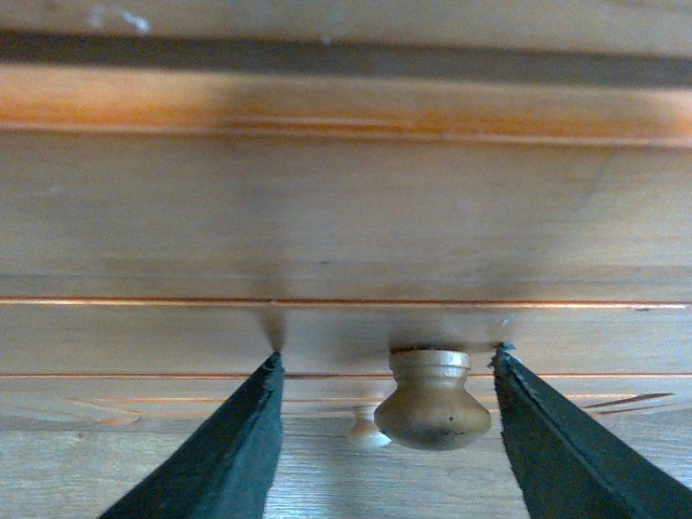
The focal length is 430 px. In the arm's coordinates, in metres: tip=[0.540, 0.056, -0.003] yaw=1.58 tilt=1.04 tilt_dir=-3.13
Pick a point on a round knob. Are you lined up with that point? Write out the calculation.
Round knob: at (433, 401)
Where the gripper would land, going straight down: (380, 361)
Error right in the image ≈ 0.011 m
Error up in the image ≈ -0.010 m
Image right, in the arm's axes = (cos(yaw), sin(yaw)) = (cos(1.58), sin(1.58)) = (-0.009, 1.000)
Image up, in the arm's axes = (-sin(yaw), cos(yaw)) = (-1.000, -0.009)
Move = error right × image right + error up × image up = 0.011 × (-0.009, 1.000) + (-0.010) × (-1.000, -0.009) = (0.010, 0.011) m
Goal = tip + move = (0.540, 0.056) + (0.010, 0.011) = (0.550, 0.067) m
Length of the move = √(0.010² + 0.011²) = 0.015 m
Lined up (within 0.02 m)? 0.015 < 0.02, so yes
